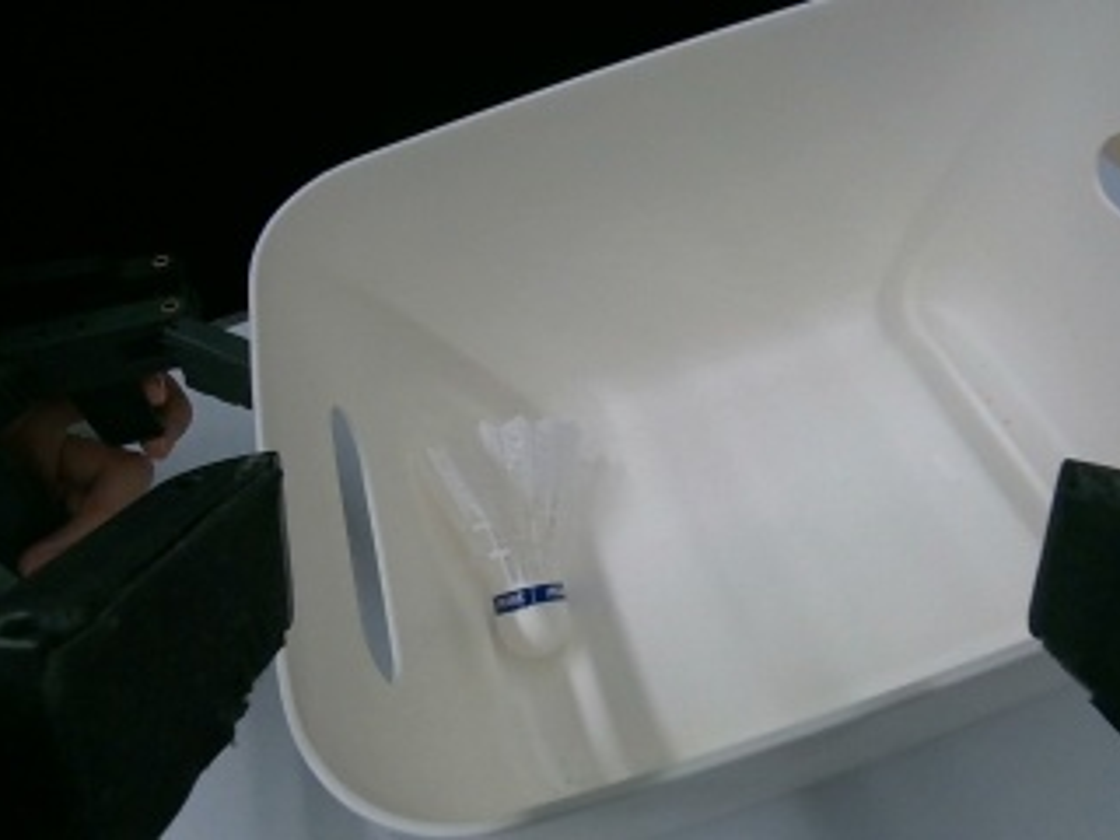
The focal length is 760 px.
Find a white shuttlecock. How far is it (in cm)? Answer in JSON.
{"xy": [505, 474], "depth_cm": 28.9}
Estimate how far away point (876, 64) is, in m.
0.257
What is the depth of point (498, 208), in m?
0.247
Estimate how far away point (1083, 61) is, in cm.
24.3
